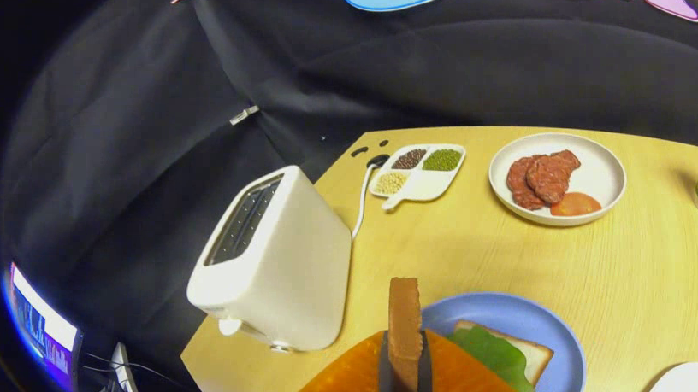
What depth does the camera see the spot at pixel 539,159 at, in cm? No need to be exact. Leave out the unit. 34
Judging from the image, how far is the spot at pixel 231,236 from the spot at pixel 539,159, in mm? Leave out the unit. 419
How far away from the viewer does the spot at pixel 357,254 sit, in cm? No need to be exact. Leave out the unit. 39
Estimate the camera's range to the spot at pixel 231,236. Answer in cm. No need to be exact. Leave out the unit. 28
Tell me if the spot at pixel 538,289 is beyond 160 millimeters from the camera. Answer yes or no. Yes.
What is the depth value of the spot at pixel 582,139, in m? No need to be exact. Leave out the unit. 0.33
